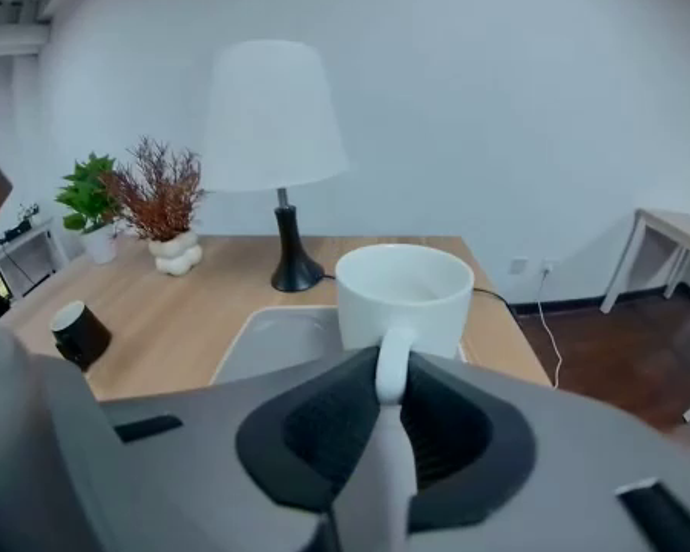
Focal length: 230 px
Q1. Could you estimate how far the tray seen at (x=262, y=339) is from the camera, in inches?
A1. 9.6

